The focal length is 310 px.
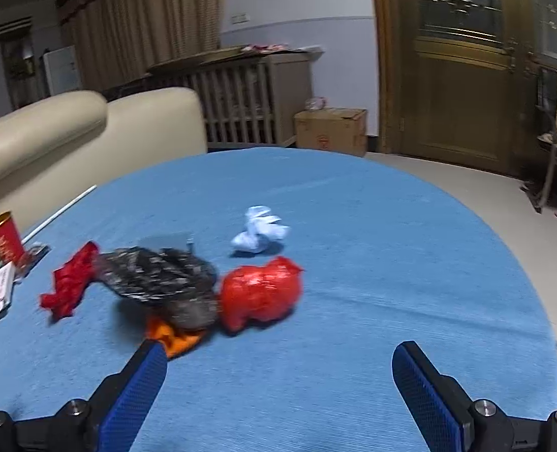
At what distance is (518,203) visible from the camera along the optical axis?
162.2 cm

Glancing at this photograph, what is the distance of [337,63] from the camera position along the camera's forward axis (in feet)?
7.30

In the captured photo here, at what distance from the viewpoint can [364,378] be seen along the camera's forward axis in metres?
0.20

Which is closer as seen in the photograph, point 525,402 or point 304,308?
point 525,402

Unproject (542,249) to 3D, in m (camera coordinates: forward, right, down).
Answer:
(1.204, 1.379, 0.082)

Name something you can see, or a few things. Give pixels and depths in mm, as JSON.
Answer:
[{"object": "crumpled red wrapper", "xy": [70, 280], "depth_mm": 297}, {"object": "pale blue wad", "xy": [258, 231], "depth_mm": 339}, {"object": "red bag", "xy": [261, 293], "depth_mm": 240}, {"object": "orange wrapper", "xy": [172, 339], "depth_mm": 226}, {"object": "black bag", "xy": [159, 278], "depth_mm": 218}]

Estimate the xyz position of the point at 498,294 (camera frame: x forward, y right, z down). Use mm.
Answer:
(253, 221, 63)

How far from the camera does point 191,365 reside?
228mm

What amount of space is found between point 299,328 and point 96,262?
0.18m

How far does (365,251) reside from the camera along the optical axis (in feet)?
1.11

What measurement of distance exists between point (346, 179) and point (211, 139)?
1998 mm

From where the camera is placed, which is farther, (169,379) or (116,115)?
(116,115)

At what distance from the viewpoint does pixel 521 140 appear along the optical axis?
6.020 feet

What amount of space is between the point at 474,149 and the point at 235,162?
7.345 feet

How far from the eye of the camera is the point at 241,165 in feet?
2.04

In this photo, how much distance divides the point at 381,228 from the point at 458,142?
228.2 centimetres

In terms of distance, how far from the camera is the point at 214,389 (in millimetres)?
208

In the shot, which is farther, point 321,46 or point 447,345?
point 321,46
